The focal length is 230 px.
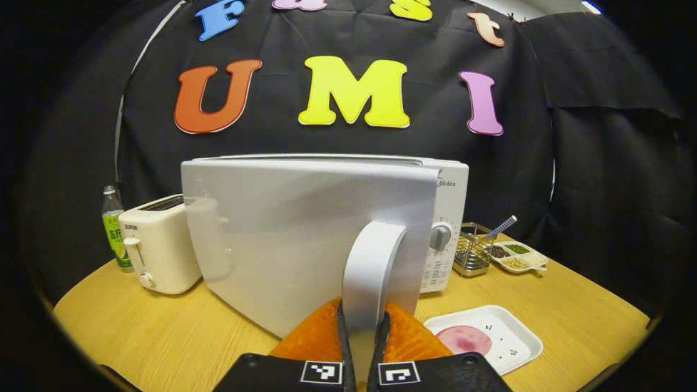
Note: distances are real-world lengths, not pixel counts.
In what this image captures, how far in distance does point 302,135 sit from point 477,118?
1.862ft

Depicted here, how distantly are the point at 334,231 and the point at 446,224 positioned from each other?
20.8 cm

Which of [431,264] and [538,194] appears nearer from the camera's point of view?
[431,264]

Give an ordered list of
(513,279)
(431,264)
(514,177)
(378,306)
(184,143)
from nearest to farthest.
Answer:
1. (378,306)
2. (431,264)
3. (513,279)
4. (184,143)
5. (514,177)

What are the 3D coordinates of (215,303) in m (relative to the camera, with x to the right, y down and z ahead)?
(-0.211, 0.185, 0.273)

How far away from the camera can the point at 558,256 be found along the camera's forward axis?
0.610 metres

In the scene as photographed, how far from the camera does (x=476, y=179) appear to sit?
0.665 meters

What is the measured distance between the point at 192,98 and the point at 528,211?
1.297m

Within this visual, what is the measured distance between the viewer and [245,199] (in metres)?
0.158

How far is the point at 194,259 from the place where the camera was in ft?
1.049

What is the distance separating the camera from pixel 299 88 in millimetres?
600

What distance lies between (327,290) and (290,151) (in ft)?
1.796

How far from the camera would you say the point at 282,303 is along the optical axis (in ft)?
0.547

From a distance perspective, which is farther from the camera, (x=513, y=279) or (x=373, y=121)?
(x=373, y=121)

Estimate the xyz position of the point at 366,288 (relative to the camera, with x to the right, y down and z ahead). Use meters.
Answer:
(0.008, 0.050, 0.101)

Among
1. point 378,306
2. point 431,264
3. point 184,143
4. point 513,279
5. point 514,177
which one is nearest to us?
point 378,306

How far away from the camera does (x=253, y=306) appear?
201 millimetres

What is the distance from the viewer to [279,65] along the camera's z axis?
1.910 feet

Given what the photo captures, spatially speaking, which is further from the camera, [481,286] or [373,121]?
[373,121]

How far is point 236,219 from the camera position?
0.559 feet

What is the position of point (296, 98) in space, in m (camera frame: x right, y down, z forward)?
(-0.156, -0.324, 0.603)

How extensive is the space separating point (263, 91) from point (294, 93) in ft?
0.323

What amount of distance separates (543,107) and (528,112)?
0.129m
